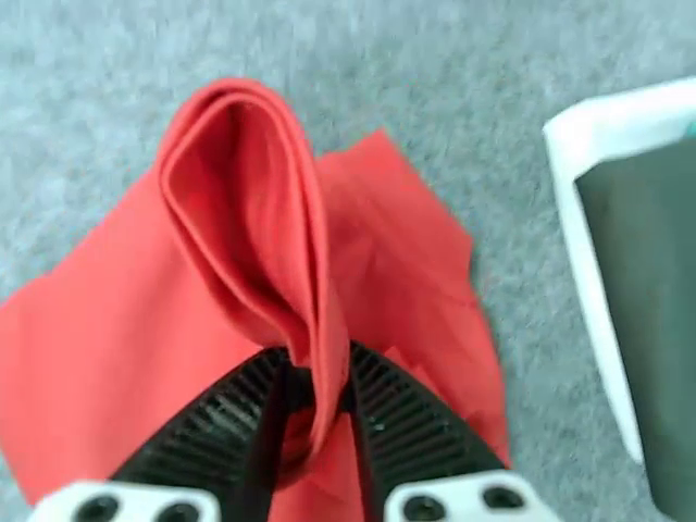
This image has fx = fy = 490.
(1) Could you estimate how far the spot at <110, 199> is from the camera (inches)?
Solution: 7 in, roughly.
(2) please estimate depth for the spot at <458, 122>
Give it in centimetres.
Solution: 20 cm or so.
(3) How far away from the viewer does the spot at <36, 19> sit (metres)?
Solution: Around 0.18 m.
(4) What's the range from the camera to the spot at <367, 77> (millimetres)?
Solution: About 191 mm from the camera.
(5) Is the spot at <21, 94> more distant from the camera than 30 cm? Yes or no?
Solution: No.
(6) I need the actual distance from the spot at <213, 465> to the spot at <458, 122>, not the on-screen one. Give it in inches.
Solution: Close to 6 in.
